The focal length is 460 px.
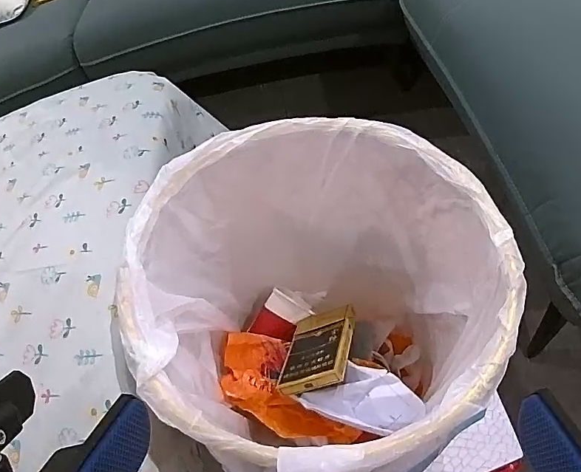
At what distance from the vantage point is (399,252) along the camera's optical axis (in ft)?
1.320

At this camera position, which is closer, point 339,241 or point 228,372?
point 228,372

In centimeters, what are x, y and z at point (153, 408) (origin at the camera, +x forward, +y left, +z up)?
(22.3, 7.4, -8.9)

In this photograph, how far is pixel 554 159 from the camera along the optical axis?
43.7 centimetres

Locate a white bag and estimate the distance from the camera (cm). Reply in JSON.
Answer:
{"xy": [185, 291], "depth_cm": 33.5}

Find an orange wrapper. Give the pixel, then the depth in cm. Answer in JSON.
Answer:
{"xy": [258, 374], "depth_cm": 37.9}

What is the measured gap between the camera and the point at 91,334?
0.938ft

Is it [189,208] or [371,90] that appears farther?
[371,90]

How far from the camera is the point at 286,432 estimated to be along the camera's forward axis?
0.355m

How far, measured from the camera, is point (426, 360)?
41.3 cm

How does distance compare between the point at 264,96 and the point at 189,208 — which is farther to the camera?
the point at 264,96

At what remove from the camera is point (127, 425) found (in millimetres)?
96

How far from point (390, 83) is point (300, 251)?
0.845m

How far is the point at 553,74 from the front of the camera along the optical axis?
0.477m

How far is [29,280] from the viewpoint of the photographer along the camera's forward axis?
0.327 meters

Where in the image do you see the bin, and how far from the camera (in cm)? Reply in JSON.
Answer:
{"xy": [327, 291], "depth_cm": 45.8}

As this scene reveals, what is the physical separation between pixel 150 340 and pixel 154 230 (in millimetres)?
84

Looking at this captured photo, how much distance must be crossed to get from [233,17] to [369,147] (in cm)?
63.3

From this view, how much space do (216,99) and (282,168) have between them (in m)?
0.893

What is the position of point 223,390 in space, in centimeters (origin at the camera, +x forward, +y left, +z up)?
(36.3, 5.7, -12.7)
